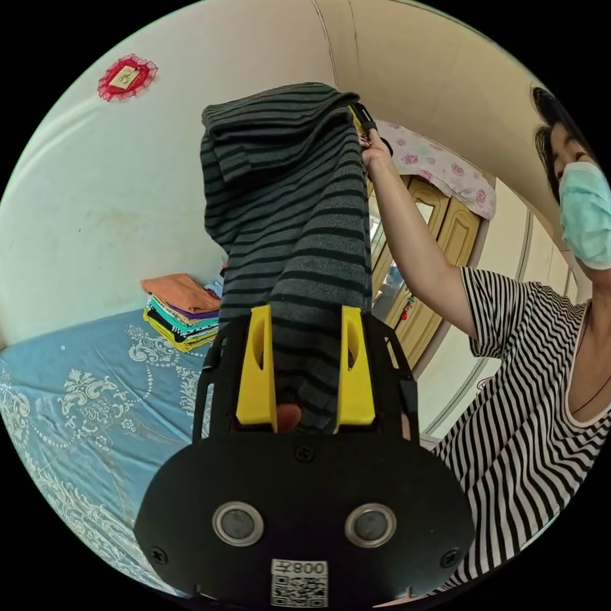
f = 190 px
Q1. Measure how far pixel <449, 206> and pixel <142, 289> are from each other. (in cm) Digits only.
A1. 261.4

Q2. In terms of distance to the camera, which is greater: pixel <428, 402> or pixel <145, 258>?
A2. pixel <428, 402>

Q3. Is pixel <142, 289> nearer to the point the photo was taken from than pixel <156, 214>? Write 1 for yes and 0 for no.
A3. 0

